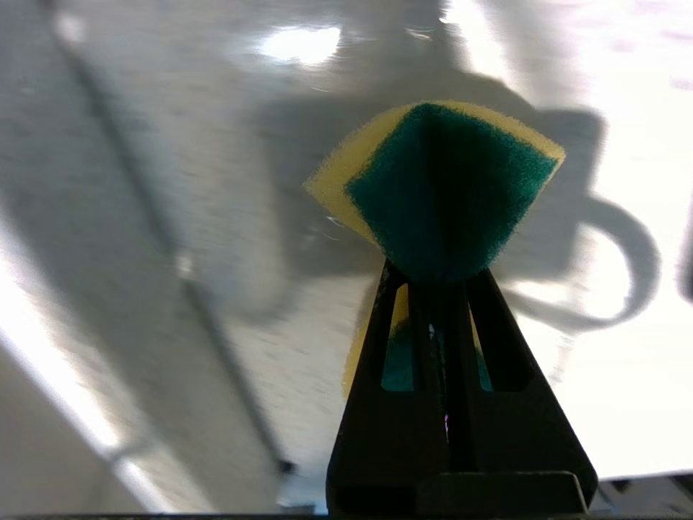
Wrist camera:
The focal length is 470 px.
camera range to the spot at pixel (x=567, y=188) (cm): 12.9
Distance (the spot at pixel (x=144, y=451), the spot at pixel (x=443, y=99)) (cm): 12.5
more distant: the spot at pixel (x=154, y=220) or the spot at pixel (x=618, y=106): spot at pixel (x=154, y=220)
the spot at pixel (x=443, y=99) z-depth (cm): 11.9
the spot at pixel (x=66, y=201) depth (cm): 11.2
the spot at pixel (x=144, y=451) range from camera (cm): 13.5
